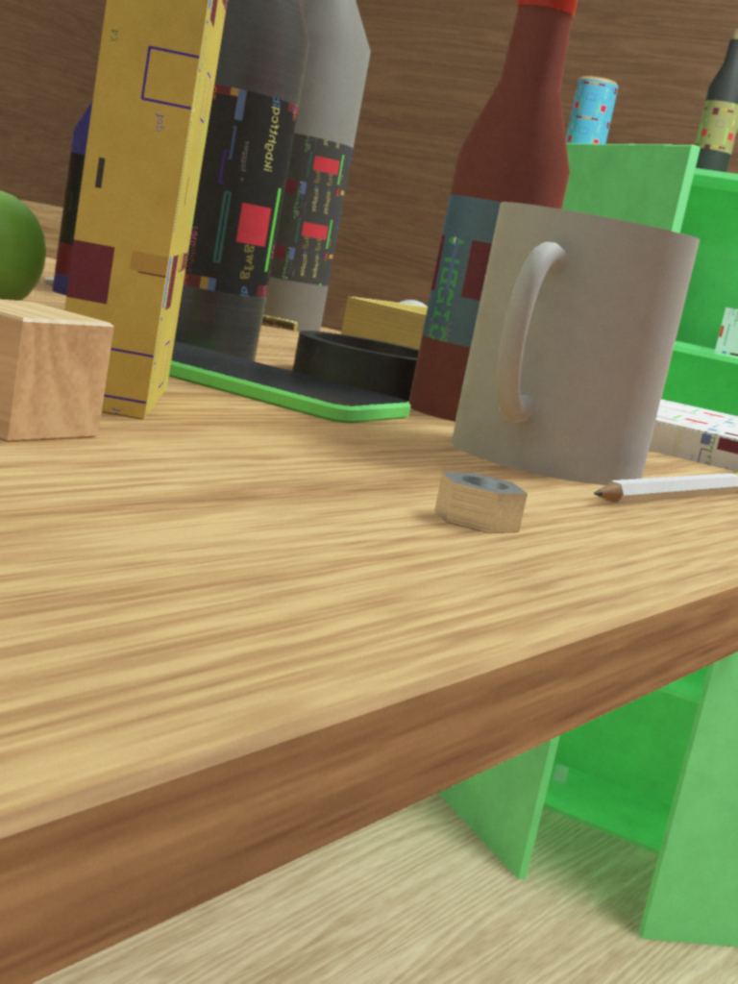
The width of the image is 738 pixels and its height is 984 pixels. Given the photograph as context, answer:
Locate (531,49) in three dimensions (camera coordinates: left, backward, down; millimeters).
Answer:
(-83, -609, -225)

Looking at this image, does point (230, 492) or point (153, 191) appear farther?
point (153, 191)

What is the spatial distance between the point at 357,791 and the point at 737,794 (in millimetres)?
1601

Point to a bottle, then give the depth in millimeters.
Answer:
(488, 176), 610 millimeters

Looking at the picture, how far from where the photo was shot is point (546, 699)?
292 millimetres

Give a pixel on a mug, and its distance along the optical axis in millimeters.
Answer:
(573, 343), 507 millimeters

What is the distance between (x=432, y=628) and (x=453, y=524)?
0.115 meters

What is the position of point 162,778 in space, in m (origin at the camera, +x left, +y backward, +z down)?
(0.032, -0.184, 0.044)

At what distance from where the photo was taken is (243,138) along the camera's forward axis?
0.661 meters

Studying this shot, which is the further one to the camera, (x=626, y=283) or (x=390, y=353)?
(x=390, y=353)

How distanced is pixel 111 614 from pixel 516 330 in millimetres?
272

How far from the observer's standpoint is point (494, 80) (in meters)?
3.742

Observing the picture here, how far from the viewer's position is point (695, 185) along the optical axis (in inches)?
81.42

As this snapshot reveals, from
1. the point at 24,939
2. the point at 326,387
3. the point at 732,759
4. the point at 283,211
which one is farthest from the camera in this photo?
the point at 732,759

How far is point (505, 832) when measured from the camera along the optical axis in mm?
1871

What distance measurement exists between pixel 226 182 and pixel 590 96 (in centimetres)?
145.1

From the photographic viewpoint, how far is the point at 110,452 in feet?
1.309

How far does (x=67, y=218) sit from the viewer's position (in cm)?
90.7

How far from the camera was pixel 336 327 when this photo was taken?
409.5 centimetres
